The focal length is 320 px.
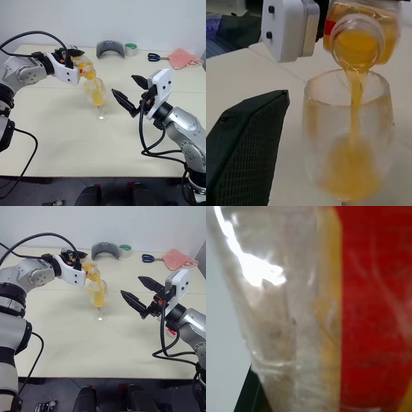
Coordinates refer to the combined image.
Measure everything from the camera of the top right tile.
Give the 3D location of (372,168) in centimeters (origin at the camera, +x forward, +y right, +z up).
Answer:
(21.4, 4.2, -4.3)

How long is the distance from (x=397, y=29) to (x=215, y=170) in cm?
19.9

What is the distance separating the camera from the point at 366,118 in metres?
0.20

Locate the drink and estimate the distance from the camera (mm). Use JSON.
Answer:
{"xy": [355, 88], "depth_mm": 215}

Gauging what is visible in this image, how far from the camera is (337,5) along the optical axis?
22.9cm

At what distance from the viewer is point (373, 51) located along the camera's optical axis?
0.736 ft

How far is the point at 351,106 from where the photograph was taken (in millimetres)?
196

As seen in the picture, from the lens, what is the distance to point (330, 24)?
0.757 feet

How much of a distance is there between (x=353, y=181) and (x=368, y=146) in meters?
0.03

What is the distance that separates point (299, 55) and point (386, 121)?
76mm

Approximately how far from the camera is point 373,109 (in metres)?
0.20

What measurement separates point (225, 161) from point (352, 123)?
139mm

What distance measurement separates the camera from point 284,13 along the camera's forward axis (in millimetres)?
209

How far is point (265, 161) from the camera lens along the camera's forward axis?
8.4 centimetres

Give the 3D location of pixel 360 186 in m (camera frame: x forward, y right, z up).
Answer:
(0.219, 0.035, -0.056)
